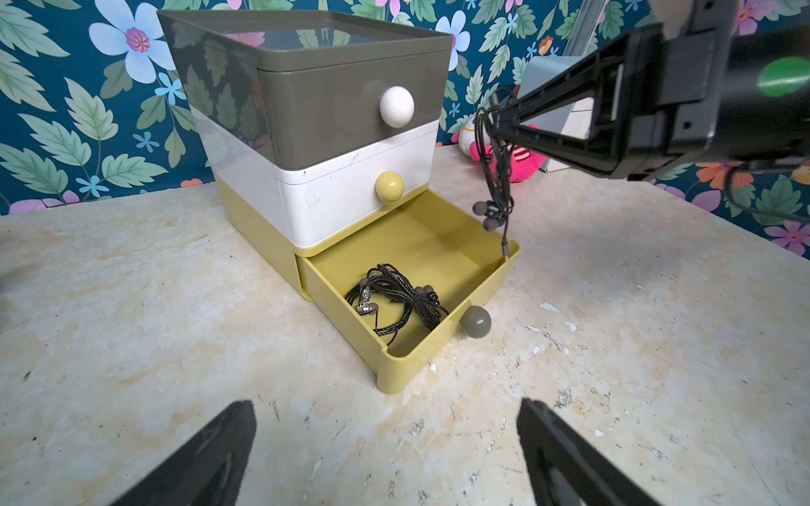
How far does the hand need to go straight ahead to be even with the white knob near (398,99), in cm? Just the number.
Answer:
18.8
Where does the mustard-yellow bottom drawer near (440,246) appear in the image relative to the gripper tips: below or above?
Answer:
above
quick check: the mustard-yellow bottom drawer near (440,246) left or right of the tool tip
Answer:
right
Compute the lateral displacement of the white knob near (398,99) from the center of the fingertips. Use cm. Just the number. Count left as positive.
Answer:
-0.5
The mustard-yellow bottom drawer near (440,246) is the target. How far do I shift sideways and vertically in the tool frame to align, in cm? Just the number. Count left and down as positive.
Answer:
[-6.5, 7.5]
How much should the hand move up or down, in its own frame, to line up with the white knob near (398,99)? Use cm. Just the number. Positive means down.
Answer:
-8.9
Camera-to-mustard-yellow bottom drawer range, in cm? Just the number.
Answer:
37.9
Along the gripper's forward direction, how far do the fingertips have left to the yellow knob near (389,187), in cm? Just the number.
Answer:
20.8
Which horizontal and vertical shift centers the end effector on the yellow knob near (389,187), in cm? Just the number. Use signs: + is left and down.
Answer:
[0.2, -1.9]
